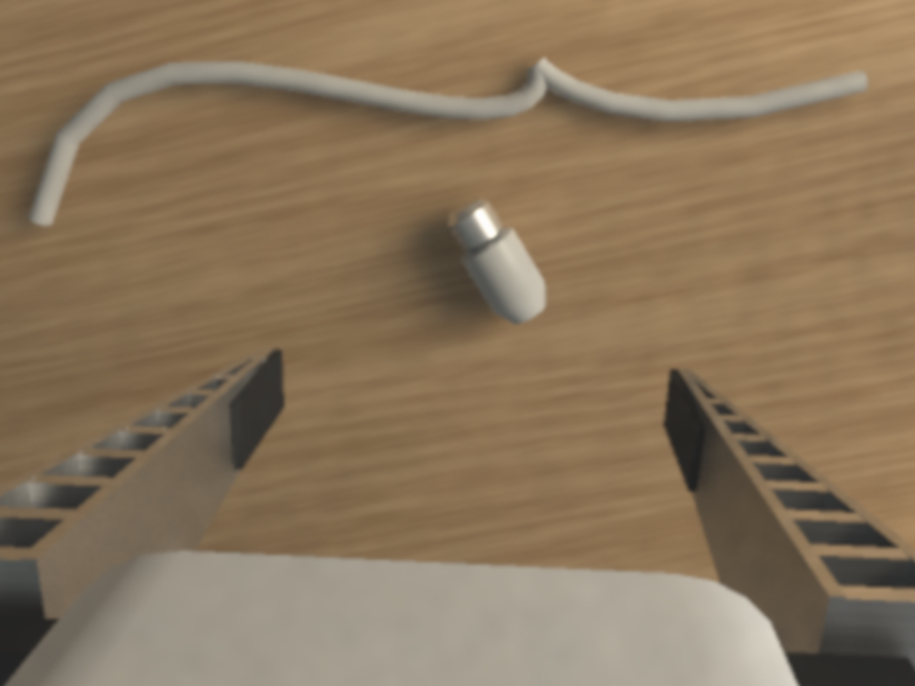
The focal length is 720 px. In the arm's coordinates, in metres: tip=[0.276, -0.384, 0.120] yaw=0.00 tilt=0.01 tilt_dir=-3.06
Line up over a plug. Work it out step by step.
Plug: pixel (498, 262)
Going straight down, the gripper lands at: (491, 294)
Gap right in the picture ~ 0.002 m
Gap up in the picture ~ 0.011 m
Picture right, in the arm's axes = (cos(yaw), sin(yaw)) = (cos(0.00), sin(0.00)) = (1.000, 0.000)
Picture up, in the arm's axes = (-sin(yaw), cos(yaw)) = (0.000, 1.000)
Move = gap right * picture right + gap up * picture up = 0.002 * (1.000, 0.000) + 0.011 * (0.000, 1.000) = (0.002, 0.011) m
Goal = tip + move = (0.276, -0.384) + (0.002, 0.011) = (0.278, -0.373) m
Distance to move = sqrt(0.002**2 + 0.011**2) = 0.011 m
Lined up before the move (within 0.02 m)? 0.011 < 0.02, so yes
